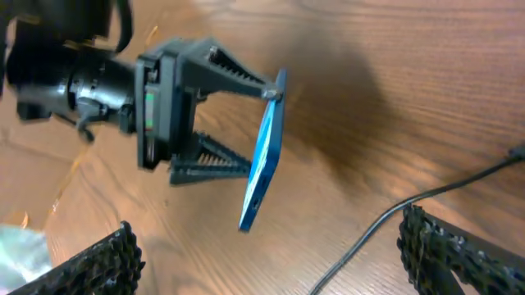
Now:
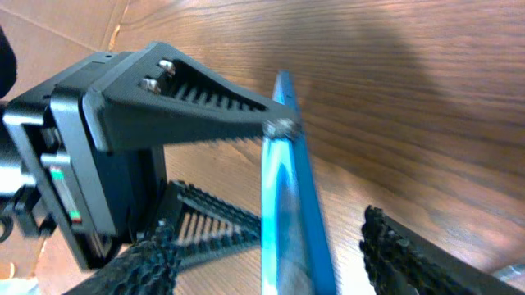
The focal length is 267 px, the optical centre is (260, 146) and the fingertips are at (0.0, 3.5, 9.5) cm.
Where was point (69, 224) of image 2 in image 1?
[143, 130]
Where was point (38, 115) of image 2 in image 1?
[152, 63]
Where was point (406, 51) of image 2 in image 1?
[369, 72]
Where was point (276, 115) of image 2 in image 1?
[270, 87]
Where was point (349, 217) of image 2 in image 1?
[313, 179]
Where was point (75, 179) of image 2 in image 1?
[158, 101]
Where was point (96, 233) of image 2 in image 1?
[154, 141]
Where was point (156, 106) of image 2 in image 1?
[210, 69]
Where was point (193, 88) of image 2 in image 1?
[225, 65]
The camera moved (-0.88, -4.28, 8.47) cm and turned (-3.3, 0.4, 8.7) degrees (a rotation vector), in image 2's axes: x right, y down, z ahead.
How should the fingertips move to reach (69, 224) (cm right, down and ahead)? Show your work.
Same point in image 1: (143, 130)
Lens distortion: small
Without the rotation = (143, 130) rotated by (3.3, -0.4, -8.7) degrees = (138, 133)
Shift in y = 133 − 224 = -91 px
Pixels from centre = 133 − 146 = -13 px
Depth = (focal length × move down − pixels from centre × move ahead) / shift = (267 × (-4.28) − (-13) × 8.47) / (-91) = (-1142.76 − (-110.11)) / (-91) = -1032.65 / (-91) = 11.3 cm
Right of the camera = (x − centre x) × depth / focal length = (69 − 260) × 11.3 / 267 = -8.1 cm
Down from the camera = (y − centre y) × depth / focal length = (224 − 146) × 11.3 / 267 = 3.3 cm
From the fingertips = (right, down, depth) − fingertips = (-8.1, 3.3, 11.3) − (0.0, 3.5, 9.5) = (-8.1, -0.2, 1.8) cm
Between the fingers? no
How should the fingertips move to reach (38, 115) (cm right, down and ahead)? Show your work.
Same point in image 1: (152, 63)
Lens distortion: small
Without the rotation = (152, 63) rotated by (3.3, -0.4, -8.7) degrees = (135, 64)
Shift in x = 135 − 38 = 97 px
Pixels from centre = 135 − 260 = -125 px
Depth = (focal length × move right − pixels from centre × move ahead) / shift = (267 × (-0.88) − (-125) × 8.47) / 97 = (-234.96 − (-1058.75)) / 97 = 823.79 / 97 = 8.5 cm
Right of the camera = (x − centre x) × depth / focal length = (38 − 260) × 8.5 / 267 = -7.1 cm
Down from the camera = (y − centre y) × depth / focal length = (115 − 146) × 8.5 / 267 = -1.0 cm
From the fingertips = (right, down, depth) − fingertips = (-7.1, -1.0, 8.5) − (0.0, 3.5, 9.5) = (-7.1, -4.5, -1.0) cm
Between the fingers? no
